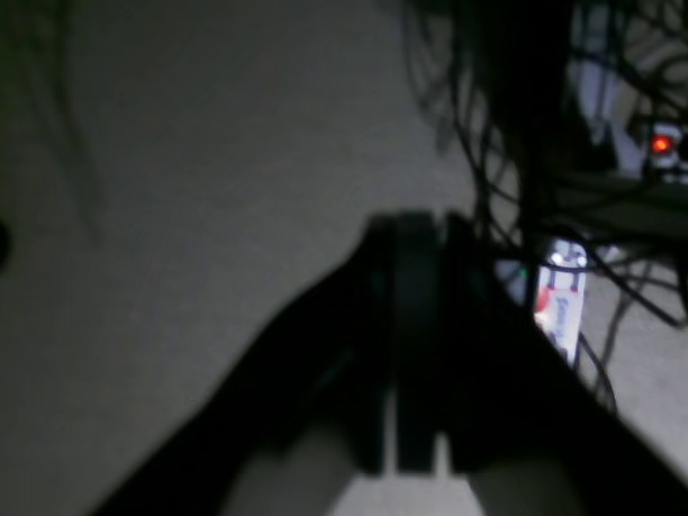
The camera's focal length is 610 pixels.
**Question:** In the actual world, pixel (463, 187) is how far from pixel (81, 65)?
**Answer:** 29.5 cm

**Question:** Pixel (66, 134) is less than 20 cm from camera, true? Write 1 for yes and 0 for no.
**Answer:** 0

**Question:** Give the depth of pixel (463, 187) relative to the camera.
**Answer:** 46.8 cm

**Question:** How far into the scene is pixel (43, 125), counting from the camera?
**Answer:** 49.5 cm

**Question:** Depth of pixel (440, 110) from the viewer?
**Answer:** 45.9 cm

**Question:** Pixel (440, 110) is how far from pixel (66, 134)?
**Answer:** 28.0 cm

